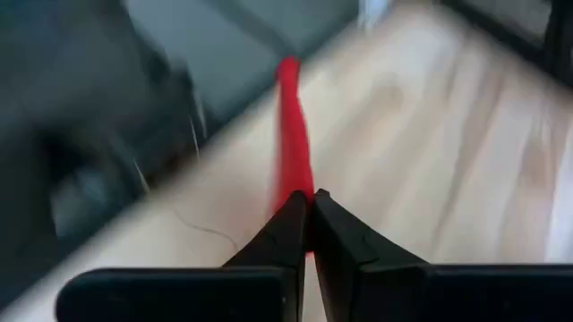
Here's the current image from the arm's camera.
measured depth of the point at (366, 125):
27.1 cm
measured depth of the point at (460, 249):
23.4 cm
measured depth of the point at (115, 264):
17.5 cm
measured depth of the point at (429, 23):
37.5 cm
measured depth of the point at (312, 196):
10.4 cm
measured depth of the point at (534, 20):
38.4 cm
